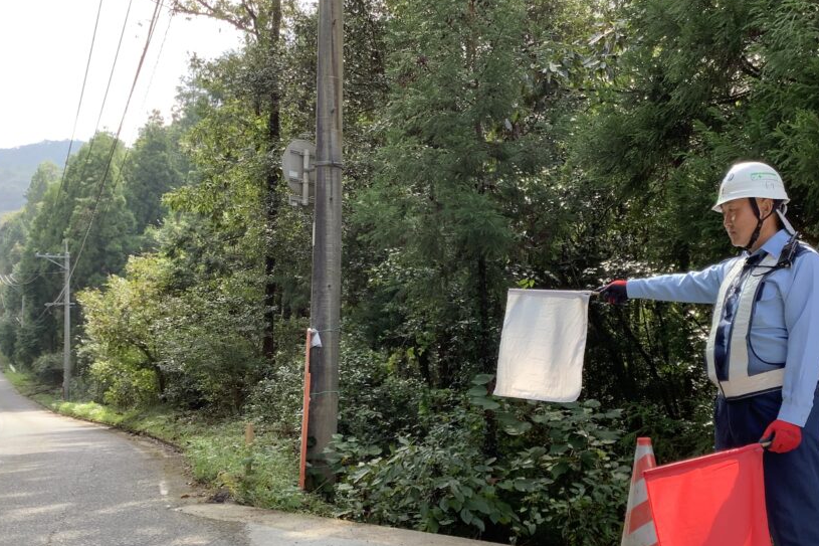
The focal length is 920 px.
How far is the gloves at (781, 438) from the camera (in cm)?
300.0
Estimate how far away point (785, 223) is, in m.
3.215
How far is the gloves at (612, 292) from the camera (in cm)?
383.0
